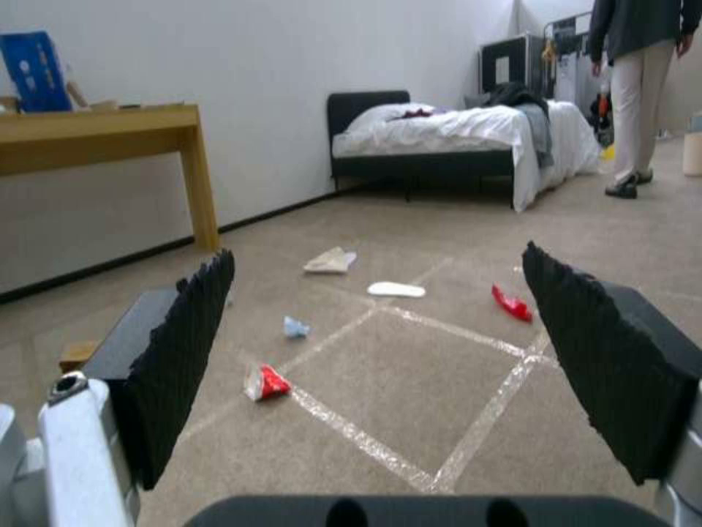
pixel column 286, row 218 depth:
3.30 meters
pixel column 376, row 271 depth:
1.86 meters
pixel column 131, row 251 depth:
2.58 meters
pixel column 406, row 307 depth:
1.47 meters
